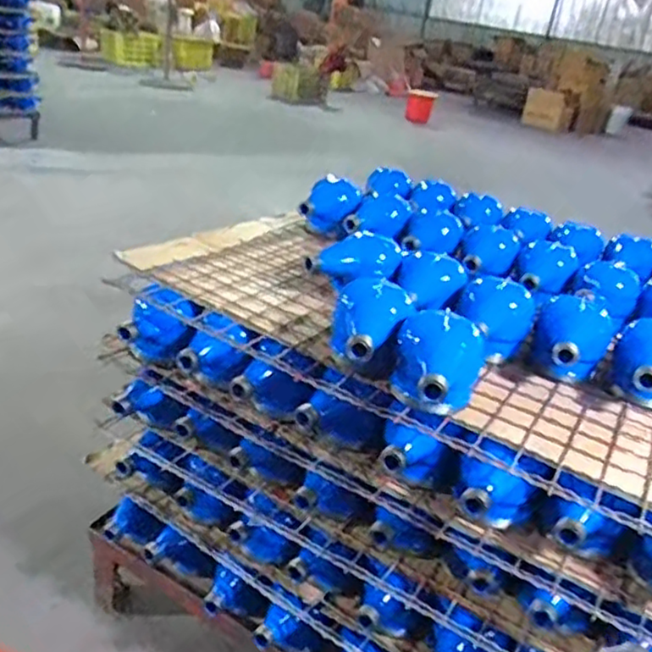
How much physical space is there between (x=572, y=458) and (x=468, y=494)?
112 mm

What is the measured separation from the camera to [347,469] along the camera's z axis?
73.8 cm

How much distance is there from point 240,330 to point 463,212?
60.6 centimetres

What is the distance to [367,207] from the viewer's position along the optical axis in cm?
105.5

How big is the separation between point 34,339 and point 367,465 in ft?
3.497

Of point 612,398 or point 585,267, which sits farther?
point 585,267

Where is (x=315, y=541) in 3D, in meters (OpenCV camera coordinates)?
(-0.013, 0.257, 0.788)

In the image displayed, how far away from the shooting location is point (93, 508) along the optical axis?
3.875 ft

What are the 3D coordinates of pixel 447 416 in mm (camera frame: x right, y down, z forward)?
(123, 91, 666)

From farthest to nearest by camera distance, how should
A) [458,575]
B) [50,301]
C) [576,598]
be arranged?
[50,301] → [458,575] → [576,598]

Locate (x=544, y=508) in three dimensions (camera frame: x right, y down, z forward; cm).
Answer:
(22.1, 18.5, 66.9)

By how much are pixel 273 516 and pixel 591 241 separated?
0.750m

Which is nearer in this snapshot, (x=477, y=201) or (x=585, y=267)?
(x=585, y=267)

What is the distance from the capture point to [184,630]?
102.9cm

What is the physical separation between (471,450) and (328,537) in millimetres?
252

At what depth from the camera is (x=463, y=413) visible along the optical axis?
2.229 ft

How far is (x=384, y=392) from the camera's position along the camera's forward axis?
2.305 ft

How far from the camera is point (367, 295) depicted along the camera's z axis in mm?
709

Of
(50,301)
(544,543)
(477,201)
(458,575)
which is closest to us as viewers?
(544,543)

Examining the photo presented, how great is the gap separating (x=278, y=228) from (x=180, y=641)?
67.1 centimetres

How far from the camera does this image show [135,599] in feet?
3.430

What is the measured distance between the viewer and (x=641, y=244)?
1.151m

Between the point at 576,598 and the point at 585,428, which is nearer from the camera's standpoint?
the point at 576,598
